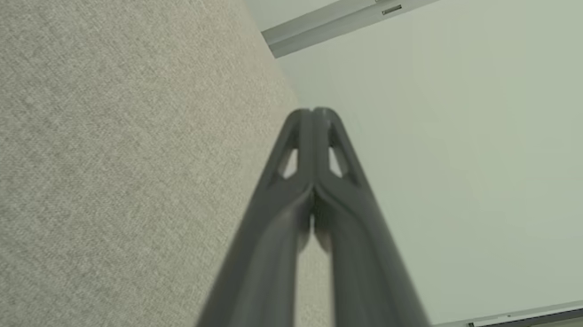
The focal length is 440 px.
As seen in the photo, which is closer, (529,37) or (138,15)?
(138,15)

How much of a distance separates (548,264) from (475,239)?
8.28 inches

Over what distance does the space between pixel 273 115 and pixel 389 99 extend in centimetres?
50.1

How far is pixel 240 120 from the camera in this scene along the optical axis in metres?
0.342

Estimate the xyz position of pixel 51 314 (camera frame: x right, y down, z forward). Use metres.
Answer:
(-0.094, 0.059, 0.178)

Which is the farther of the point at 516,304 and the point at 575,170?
the point at 516,304

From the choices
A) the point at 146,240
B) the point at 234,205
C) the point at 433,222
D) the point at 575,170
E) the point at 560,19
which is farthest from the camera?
the point at 433,222

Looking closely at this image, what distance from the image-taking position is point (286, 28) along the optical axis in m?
0.769

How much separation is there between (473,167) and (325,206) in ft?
3.103

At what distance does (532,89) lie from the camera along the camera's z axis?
0.805 metres

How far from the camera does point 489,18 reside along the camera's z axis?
2.380ft

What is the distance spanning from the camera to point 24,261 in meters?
0.171

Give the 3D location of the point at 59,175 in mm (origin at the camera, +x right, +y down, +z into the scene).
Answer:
(-99, 5, 188)

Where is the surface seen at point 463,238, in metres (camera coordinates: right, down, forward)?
(0.422, 0.182, 1.085)

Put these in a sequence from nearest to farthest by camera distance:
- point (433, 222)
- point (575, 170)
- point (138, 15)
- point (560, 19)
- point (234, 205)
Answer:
point (138, 15)
point (234, 205)
point (560, 19)
point (575, 170)
point (433, 222)

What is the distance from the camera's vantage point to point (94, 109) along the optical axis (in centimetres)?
21.0

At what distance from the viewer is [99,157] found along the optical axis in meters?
0.209

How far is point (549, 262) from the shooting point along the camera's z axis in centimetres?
110.4

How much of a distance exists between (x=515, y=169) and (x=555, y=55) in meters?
0.274

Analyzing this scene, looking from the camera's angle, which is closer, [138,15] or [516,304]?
[138,15]

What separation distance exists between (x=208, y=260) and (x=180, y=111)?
0.305 feet

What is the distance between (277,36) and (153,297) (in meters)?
0.635

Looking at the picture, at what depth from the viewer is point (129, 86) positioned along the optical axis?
23.5 centimetres
